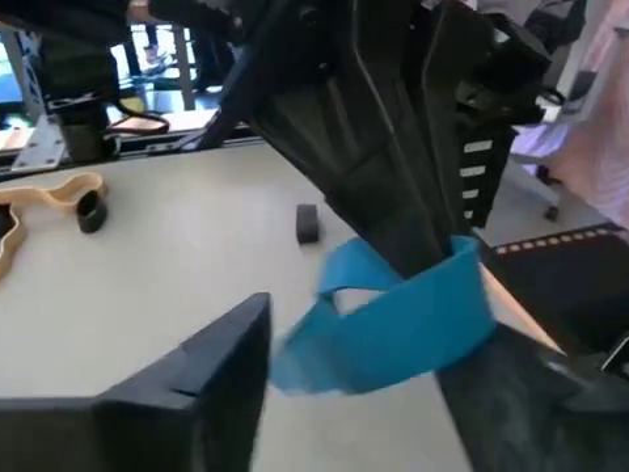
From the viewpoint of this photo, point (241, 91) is 119 mm away.
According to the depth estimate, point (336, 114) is 116 mm from the camera.
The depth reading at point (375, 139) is 105 mm.
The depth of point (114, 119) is 531 mm.
